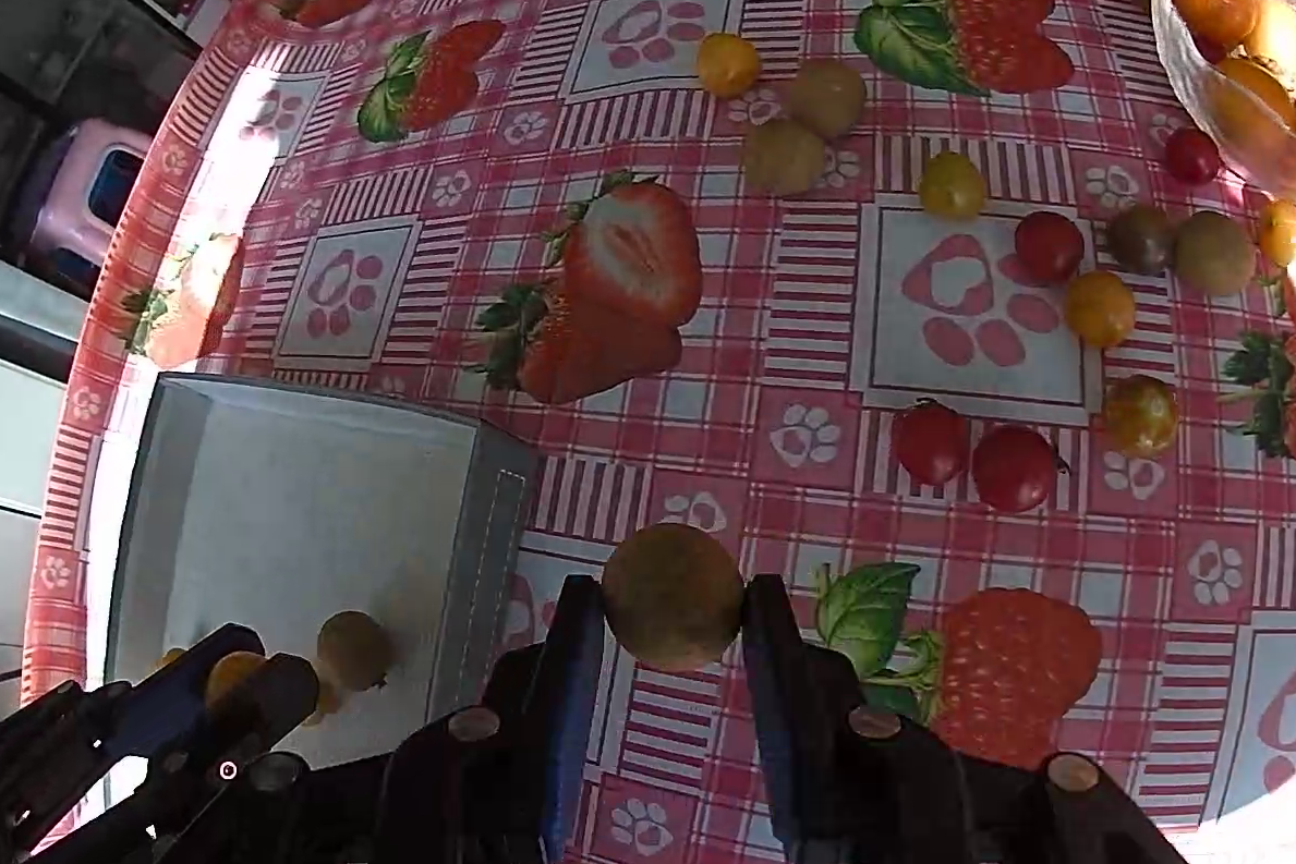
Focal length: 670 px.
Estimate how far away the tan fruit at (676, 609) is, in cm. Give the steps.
Actual span ≈ 2.7 cm
Opposite edges: (662, 523), (686, 669)
Apparent span = √((686 - 662)² + (669 - 523)²) = 148 px
Depth = focal length × actual span / apparent span = 670 × 2.7 / 148 = 12.2 cm
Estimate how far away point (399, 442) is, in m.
0.230
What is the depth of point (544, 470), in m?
0.211
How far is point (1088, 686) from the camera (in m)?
0.145
